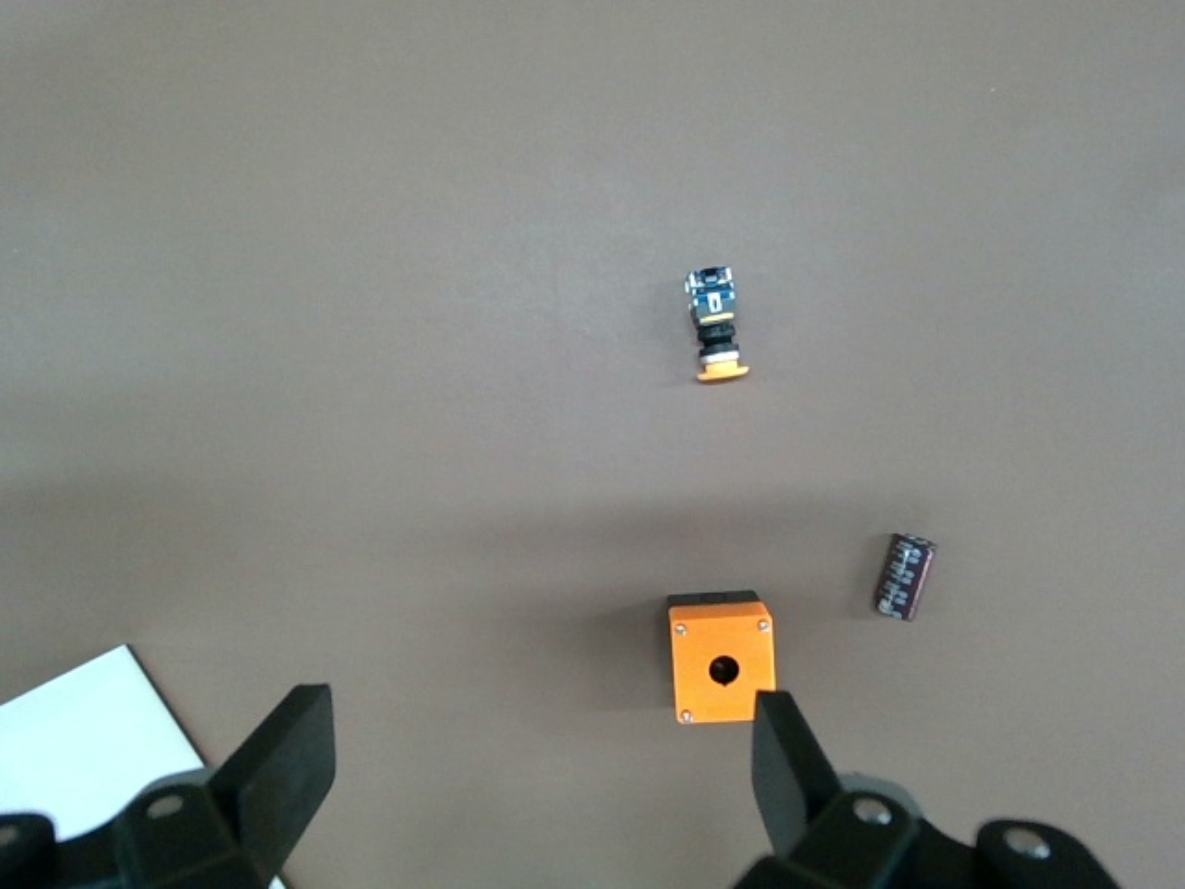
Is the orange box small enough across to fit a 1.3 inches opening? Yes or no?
No
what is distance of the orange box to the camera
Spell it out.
Twenty inches
